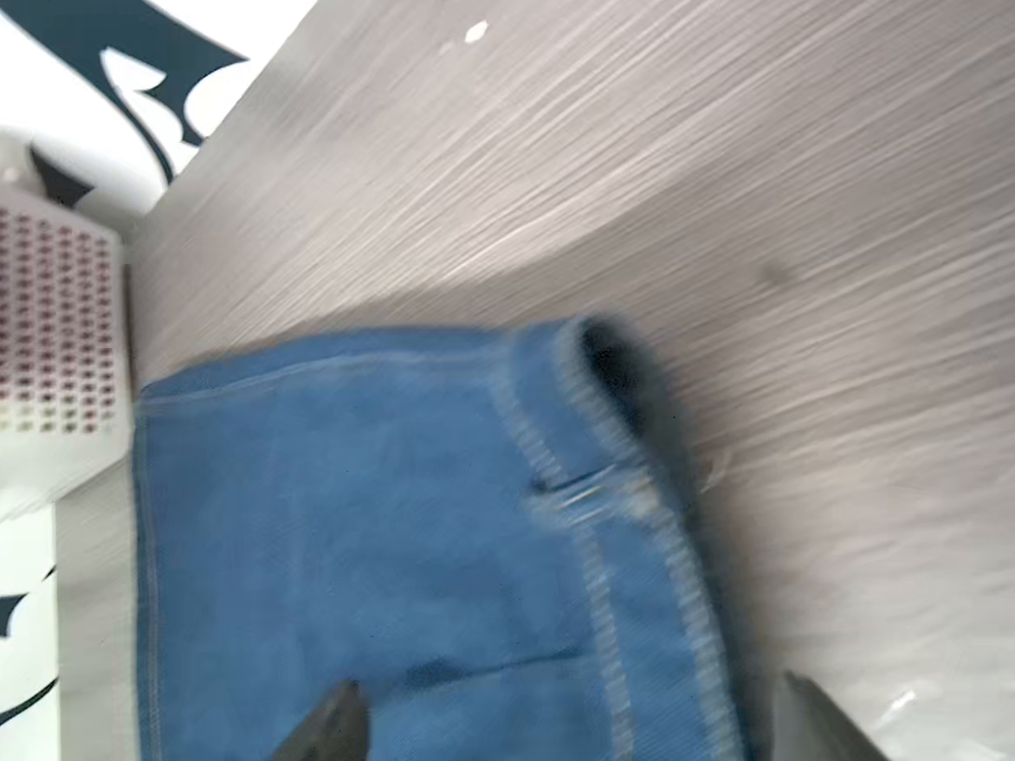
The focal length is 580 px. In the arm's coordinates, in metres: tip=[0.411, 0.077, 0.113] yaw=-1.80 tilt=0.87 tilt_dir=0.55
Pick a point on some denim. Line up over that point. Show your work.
Denim: pixel (416, 503)
Where the gripper would land: (782, 586)
Gap right in the picture ≈ -0.149 m
Gap up in the picture ≈ 0.014 m
Picture right, in the arm's axes = (cos(yaw), sin(yaw)) = (cos(-1.80), sin(-1.80)) = (-0.227, -0.974)
Picture up, in the arm's axes = (-sin(yaw), cos(yaw)) = (0.974, -0.227)
Move = gap right × picture right + gap up × picture up = -0.149 × (-0.227, -0.974) + 0.014 × (0.974, -0.227) = (0.047, 0.142) m
Target = tip + move = (0.411, 0.077) + (0.047, 0.142) = (0.458, 0.219) m
Distance to move = √(0.047² + 0.142²) = 0.150 m
Lined up already (within 0.02 m)? 0.150 ≥ 0.02, so no
